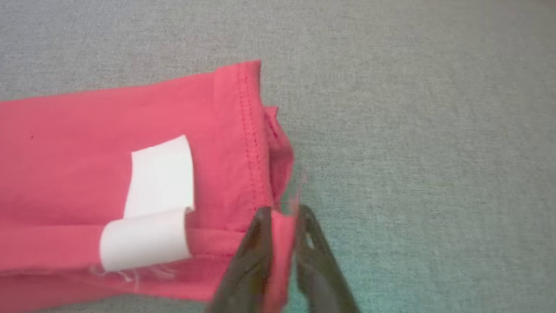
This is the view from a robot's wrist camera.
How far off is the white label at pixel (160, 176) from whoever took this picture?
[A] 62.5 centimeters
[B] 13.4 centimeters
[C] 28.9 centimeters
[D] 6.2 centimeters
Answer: [B] 13.4 centimeters
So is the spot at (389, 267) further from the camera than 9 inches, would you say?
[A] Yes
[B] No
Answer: [B] No
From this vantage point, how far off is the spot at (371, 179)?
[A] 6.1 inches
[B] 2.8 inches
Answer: [A] 6.1 inches
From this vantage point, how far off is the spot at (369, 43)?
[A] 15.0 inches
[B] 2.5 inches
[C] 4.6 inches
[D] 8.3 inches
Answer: [D] 8.3 inches
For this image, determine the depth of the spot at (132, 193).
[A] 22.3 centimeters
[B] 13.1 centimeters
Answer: [B] 13.1 centimeters
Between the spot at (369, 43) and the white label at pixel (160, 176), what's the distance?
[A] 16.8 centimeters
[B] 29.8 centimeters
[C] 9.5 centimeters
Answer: [A] 16.8 centimeters
